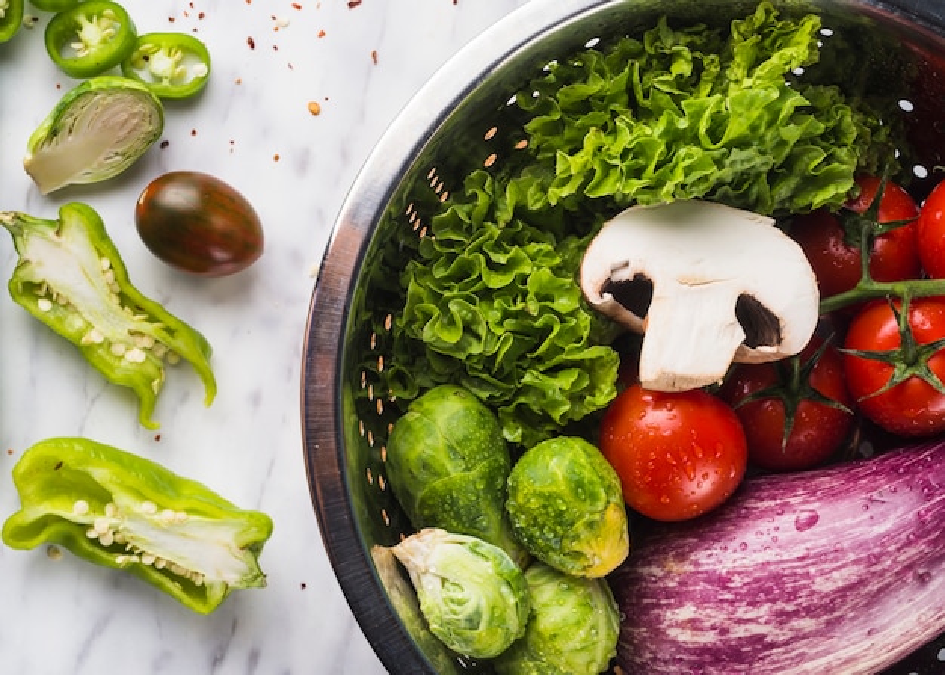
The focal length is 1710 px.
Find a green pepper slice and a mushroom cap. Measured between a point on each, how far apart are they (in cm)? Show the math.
Green pepper slice: at (169, 64), depth ≈ 57.7 cm
Mushroom cap: at (701, 290), depth ≈ 47.9 cm
Offset in the image plane ≈ 18.4 cm
Depth offset = 57.7 - 47.9 = 9.8 cm
Distance = √(offset in the image plane² + depth offset²) = √(18.4² + 9.8²) = 20.8 cm
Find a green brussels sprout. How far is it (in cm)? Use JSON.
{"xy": [453, 467], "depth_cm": 48.6}
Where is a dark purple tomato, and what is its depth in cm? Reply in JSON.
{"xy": [198, 224], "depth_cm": 55.3}
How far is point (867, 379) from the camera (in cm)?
50.5
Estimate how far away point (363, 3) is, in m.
0.579
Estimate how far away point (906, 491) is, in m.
0.492
